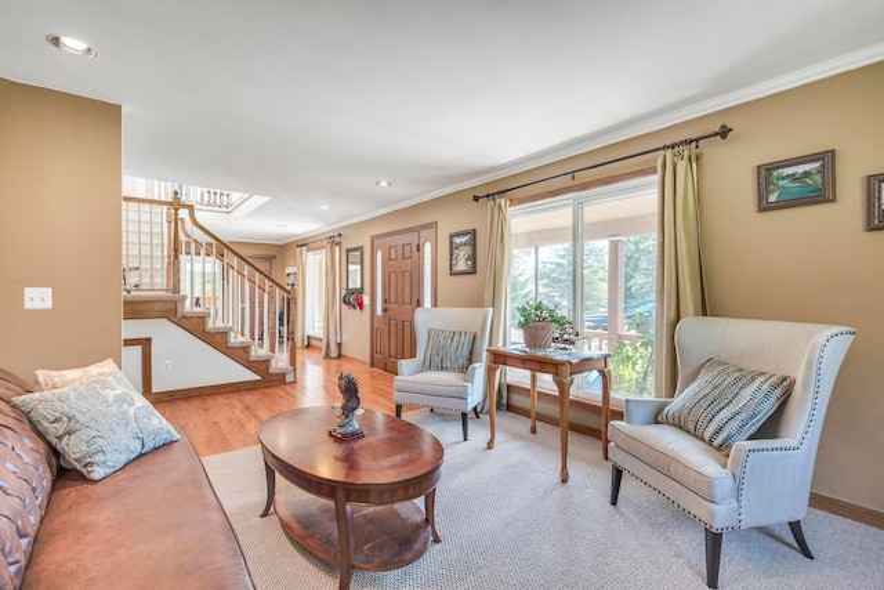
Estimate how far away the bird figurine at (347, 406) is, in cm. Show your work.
Edge pixels: (350, 373), (340, 439)
Actual size ≈ 33.8 cm
Apparent size = √((350 - 340)² + (439 - 373)²) = 67 px
Focal length ≈ 390 px
Distance from the camera = focal length × actual size / apparent size = 390 × 33.8 / 67 = 196.7 cm
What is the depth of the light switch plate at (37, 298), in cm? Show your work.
Edge pixels: (23, 298), (52, 298)
Actual size ≈ 17.4 cm
Apparent size = 52 - 23 = 29 px
Distance from the camera = focal length × actual size / apparent size = 390 × 17.4 / 29 = 234.0 cm
